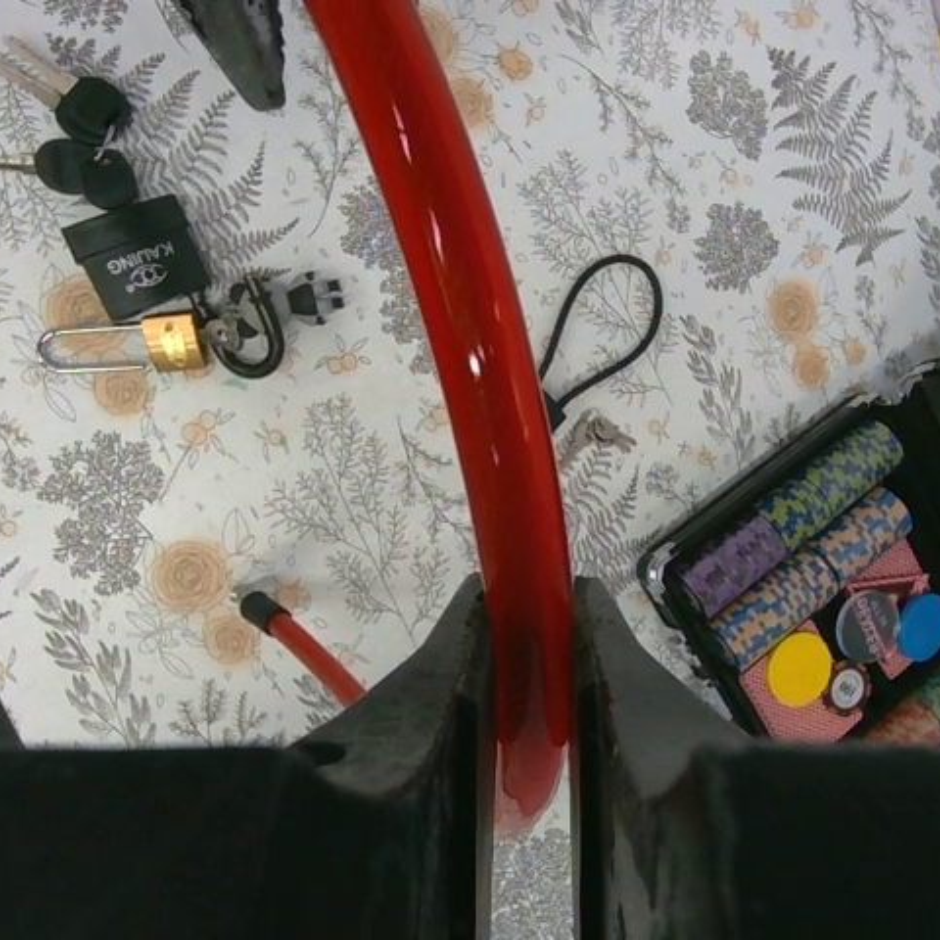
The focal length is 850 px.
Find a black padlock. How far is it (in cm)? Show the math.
Location: (136, 253)
Endpoints: (88, 276), (191, 239)
Size in pixels = sqrt((191 - 88)^2 + (276 - 239)^2) = 109 px
Real size: about 5.2 cm
Distance = focal length * real size / size in pixels = 850 * 5.2 / 109 = 40.6 cm
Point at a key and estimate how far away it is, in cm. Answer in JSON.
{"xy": [89, 106], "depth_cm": 41.6}
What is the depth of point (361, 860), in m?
0.05
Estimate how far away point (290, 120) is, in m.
0.46
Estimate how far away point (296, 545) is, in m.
0.48
